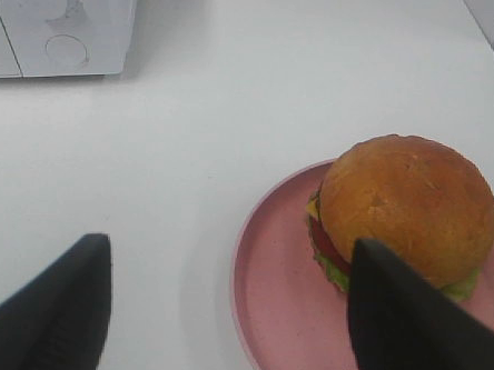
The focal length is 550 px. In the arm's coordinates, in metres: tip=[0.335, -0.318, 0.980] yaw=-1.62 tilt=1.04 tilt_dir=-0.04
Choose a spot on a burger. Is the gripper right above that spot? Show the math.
Burger: pixel (407, 201)
Spot straight below the gripper: below the image
Error right in the image: about 0.098 m
Error up in the image: about 0.109 m
Image right, in the arm's axes = (cos(yaw), sin(yaw)) = (cos(-1.62), sin(-1.62)) = (-0.049, -0.999)
Image up, in the arm's axes = (-sin(yaw), cos(yaw)) = (0.999, -0.049)
Move = error right * image right + error up * image up = 0.098 * (-0.049, -0.999) + 0.109 * (0.999, -0.049) = (0.104, -0.103) m
New position = tip + move = (0.335, -0.318) + (0.104, -0.103) = (0.439, -0.421) m
Length of the move = sqrt(0.104^2 + (-0.103)^2) = 0.146 m
Lined up (within 0.02 m)? 0.146 >= 0.02, so no
